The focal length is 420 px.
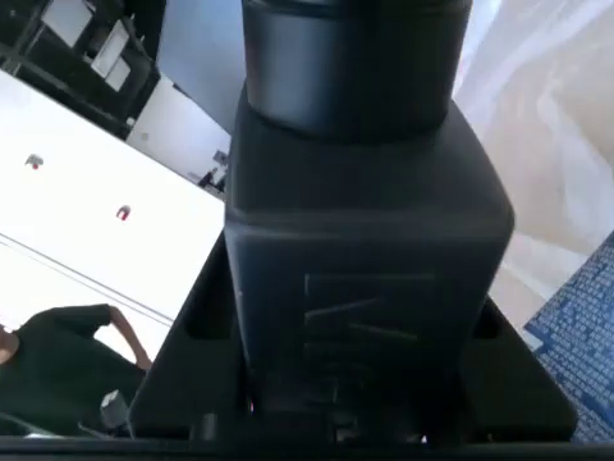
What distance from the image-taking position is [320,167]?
0.063m

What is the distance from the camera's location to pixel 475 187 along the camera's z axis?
0.061 meters

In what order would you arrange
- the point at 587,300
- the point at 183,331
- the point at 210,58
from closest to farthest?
the point at 183,331 → the point at 587,300 → the point at 210,58

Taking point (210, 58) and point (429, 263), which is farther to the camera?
point (210, 58)

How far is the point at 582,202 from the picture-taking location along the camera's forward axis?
227mm

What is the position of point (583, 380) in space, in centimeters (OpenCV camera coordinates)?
(9.5, 5.2, 14.5)

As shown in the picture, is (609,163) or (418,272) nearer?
(418,272)

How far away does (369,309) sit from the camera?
6.7 centimetres

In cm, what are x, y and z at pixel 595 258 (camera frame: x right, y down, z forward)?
(11.8, 1.1, 17.3)

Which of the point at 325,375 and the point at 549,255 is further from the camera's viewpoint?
the point at 549,255

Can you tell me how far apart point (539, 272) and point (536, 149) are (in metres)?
0.067

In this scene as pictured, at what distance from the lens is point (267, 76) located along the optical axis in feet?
0.209

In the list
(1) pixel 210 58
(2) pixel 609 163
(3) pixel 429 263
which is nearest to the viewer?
(3) pixel 429 263

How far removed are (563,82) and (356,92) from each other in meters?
0.208

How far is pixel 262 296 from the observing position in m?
0.065

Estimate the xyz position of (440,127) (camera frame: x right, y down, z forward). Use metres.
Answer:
(0.022, -0.017, 0.070)

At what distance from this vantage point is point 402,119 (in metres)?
0.065

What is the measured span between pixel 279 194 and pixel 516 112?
8.12 inches

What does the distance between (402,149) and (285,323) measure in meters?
0.034

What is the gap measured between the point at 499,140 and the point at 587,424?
0.146 m

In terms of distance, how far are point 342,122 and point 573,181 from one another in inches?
8.54

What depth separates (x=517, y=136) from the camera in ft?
0.753

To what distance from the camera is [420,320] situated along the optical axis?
68 mm
